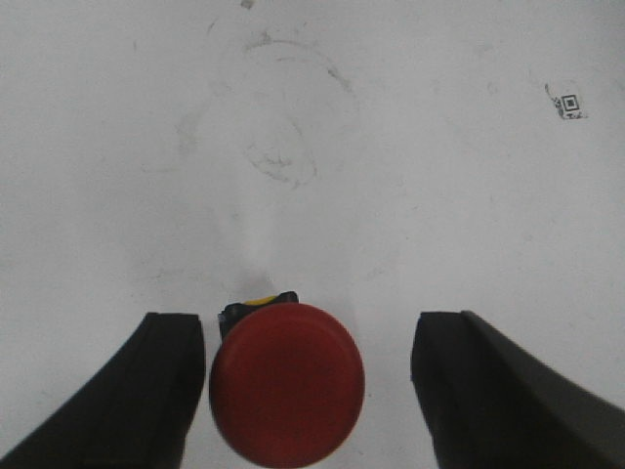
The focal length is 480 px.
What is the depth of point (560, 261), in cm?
23.1
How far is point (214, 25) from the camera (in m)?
0.219
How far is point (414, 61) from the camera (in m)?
0.235
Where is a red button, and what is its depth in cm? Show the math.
Pixel: (287, 388)
Endpoints: (210, 385), (363, 385)
Size in pixels = 363 − 210 = 153 px
Real size ≈ 4.0 cm
Depth = focal length × real size / size in pixels = 480 × 4.0 / 153 = 12.5 cm
